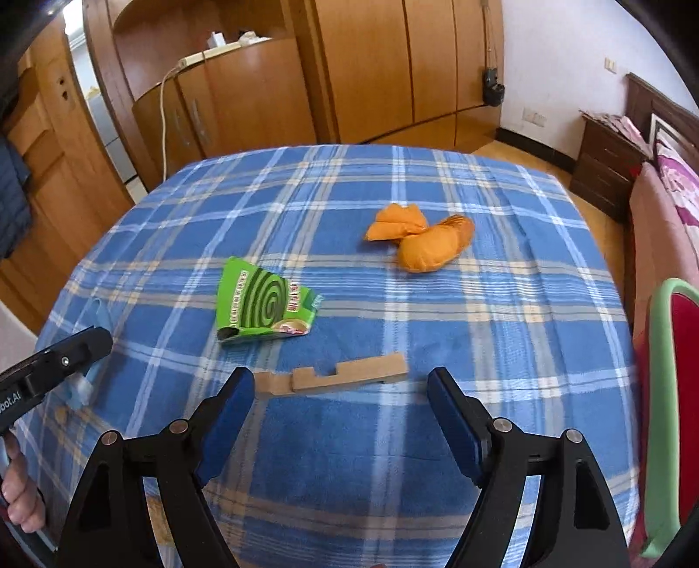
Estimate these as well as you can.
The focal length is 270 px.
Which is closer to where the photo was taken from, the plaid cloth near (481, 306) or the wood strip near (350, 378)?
Should be the wood strip.

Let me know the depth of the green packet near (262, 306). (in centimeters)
15.3 cm.

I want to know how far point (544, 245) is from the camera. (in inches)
Looks like 6.4 in.

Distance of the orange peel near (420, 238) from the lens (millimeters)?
148 mm, roughly.

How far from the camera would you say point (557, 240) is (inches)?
Point (557, 240) sits about 6.5 in away.

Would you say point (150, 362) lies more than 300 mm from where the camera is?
No.

